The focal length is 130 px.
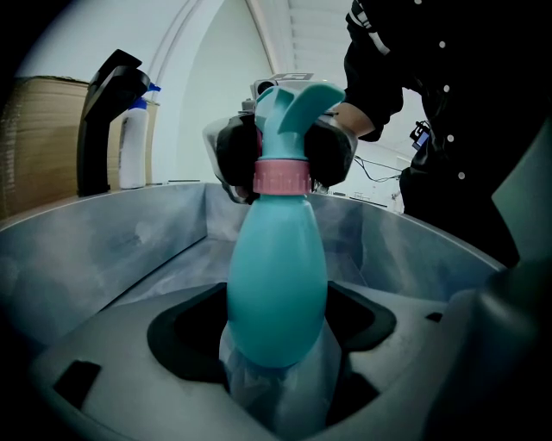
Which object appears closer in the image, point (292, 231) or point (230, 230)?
point (292, 231)

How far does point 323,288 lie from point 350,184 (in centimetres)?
385.2

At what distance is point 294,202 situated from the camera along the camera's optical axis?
6.3 cm

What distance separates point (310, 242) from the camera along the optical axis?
6.4cm

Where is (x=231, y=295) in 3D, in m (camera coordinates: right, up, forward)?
(-0.025, -0.044, 0.067)

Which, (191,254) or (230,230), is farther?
(230,230)

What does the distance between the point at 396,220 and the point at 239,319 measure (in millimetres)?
207

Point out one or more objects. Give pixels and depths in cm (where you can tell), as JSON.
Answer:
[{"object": "white bottle", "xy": [134, 142]}, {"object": "teal spray bottle", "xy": [277, 275], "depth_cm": 5.9}, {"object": "black faucet", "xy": [107, 112]}]

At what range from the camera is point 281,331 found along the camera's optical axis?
6.1 centimetres

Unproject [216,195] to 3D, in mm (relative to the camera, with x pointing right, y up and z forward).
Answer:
(-127, 52, 269)

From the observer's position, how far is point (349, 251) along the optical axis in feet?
0.885

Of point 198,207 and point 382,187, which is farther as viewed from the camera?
point 382,187

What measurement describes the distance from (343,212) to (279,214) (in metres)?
0.238

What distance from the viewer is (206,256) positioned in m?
0.229

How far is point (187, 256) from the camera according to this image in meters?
0.217

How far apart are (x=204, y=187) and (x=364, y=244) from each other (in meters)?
0.347

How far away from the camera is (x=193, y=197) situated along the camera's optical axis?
236 millimetres

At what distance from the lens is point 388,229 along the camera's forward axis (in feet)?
0.497
